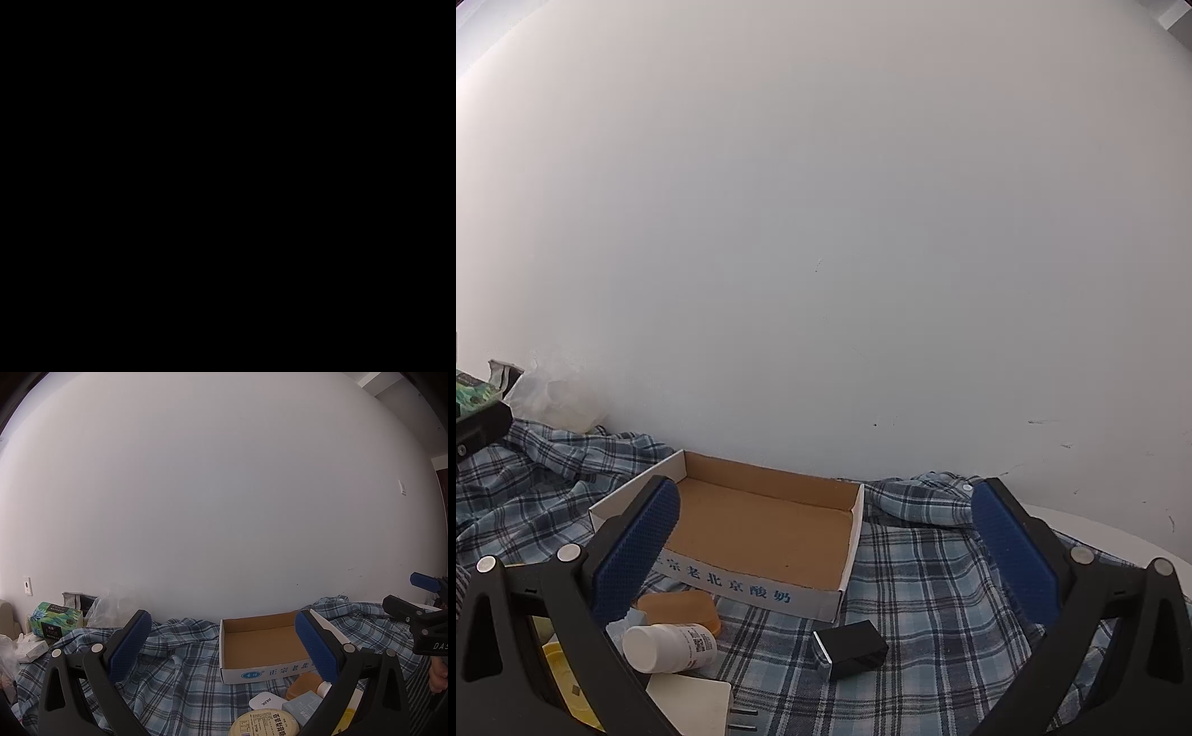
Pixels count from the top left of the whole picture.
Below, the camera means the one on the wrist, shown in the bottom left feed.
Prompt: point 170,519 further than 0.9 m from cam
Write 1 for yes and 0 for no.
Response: 0

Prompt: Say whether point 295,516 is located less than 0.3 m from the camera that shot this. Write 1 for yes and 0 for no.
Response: 0

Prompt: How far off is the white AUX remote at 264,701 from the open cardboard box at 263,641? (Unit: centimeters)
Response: ~19.3 cm

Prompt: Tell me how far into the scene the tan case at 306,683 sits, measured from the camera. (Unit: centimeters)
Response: ~16.8 cm

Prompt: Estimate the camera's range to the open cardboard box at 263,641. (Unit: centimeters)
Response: ~34.8 cm

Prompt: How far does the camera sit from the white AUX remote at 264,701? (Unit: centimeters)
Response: ~15.8 cm

